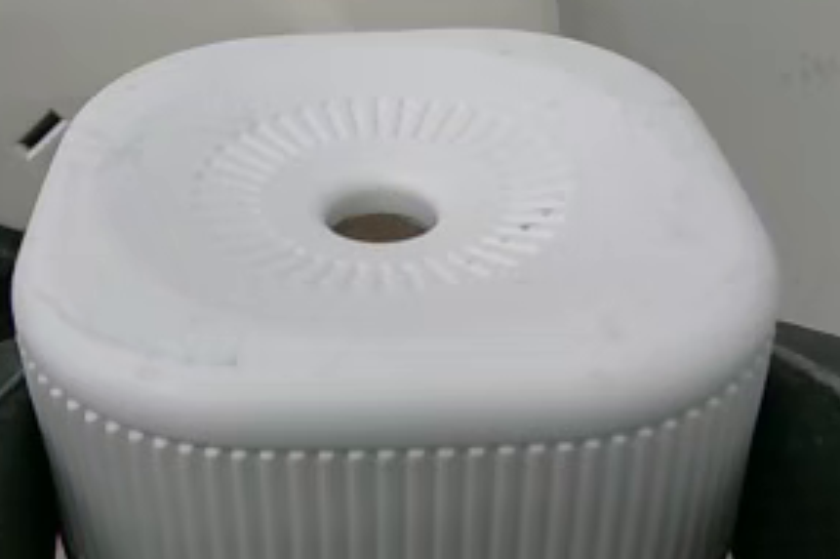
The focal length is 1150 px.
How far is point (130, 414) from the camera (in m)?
0.07
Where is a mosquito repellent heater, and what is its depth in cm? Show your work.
Location: (396, 326)
Opposite edges: (39, 411), (756, 411)
Size in the image = 756 - 39 = 717 px
Real size ~ 5.0 cm
Distance from the camera = focal length * real size / size in the image = 1150 * 5.0 / 717 = 8.0 cm
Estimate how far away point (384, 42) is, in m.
0.11
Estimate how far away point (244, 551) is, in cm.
7.5
